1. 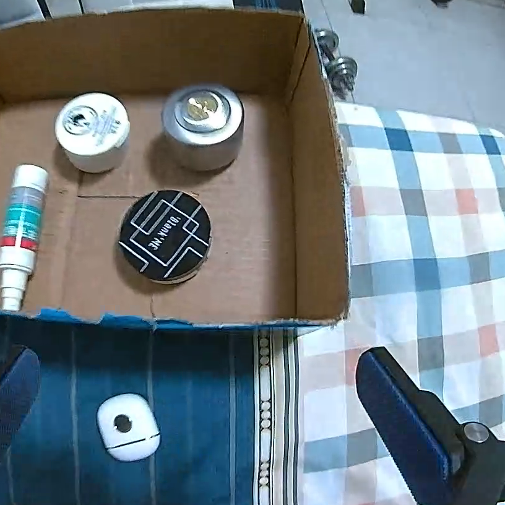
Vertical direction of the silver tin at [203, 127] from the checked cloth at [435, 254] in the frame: up
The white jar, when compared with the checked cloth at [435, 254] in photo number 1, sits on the left.
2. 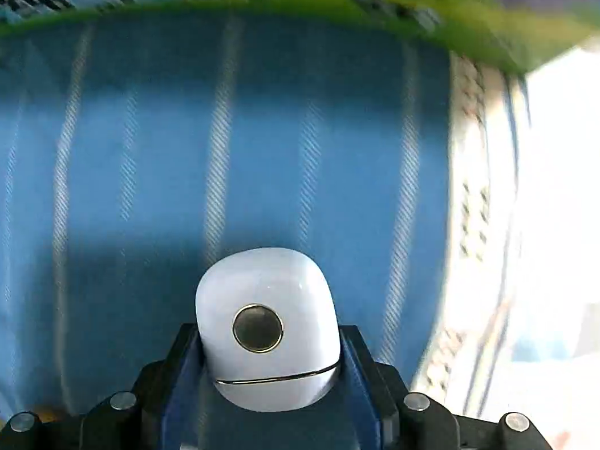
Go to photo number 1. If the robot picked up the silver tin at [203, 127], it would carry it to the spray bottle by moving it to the left in the frame.
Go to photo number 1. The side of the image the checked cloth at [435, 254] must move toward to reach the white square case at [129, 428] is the left.
